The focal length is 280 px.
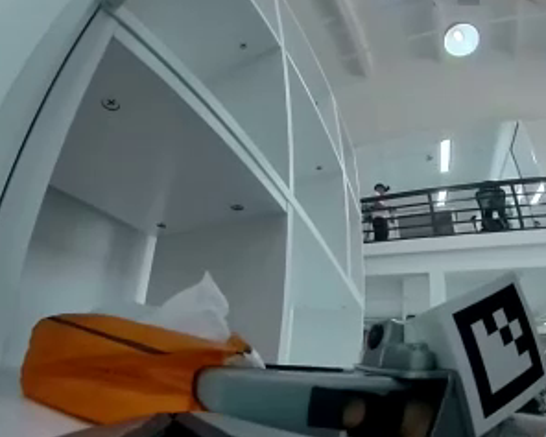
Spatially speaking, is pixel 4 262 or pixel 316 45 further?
pixel 316 45

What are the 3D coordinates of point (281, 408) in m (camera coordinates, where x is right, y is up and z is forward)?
(0.010, -0.088, 0.117)

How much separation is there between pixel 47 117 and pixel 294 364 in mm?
1013

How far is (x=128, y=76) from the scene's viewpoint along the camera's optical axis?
0.169 metres

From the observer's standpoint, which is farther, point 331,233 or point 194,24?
point 331,233

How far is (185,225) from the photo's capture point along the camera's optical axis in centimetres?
38.7

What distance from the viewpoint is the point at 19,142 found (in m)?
0.081

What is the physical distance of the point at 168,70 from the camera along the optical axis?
0.183 m

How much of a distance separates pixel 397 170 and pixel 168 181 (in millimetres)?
5263

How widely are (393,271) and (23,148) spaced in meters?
4.713

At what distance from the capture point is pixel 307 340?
3.108ft

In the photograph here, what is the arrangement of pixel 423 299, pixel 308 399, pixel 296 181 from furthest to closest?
pixel 423 299 > pixel 296 181 > pixel 308 399

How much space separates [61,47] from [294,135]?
62.7 centimetres

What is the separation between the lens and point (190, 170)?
0.890 feet

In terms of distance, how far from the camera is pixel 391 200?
478.7 centimetres

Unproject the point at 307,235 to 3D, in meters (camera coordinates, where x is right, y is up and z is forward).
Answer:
(0.051, -0.024, 0.441)

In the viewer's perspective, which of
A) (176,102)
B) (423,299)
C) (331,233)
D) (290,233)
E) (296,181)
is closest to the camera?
(176,102)

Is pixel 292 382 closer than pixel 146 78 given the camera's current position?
Yes

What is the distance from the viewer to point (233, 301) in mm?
321

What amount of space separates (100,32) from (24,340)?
33.2 cm

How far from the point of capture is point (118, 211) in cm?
34.5

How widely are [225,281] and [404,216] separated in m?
4.694

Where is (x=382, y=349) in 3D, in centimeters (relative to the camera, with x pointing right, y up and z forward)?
(7.3, -7.8, 17.1)
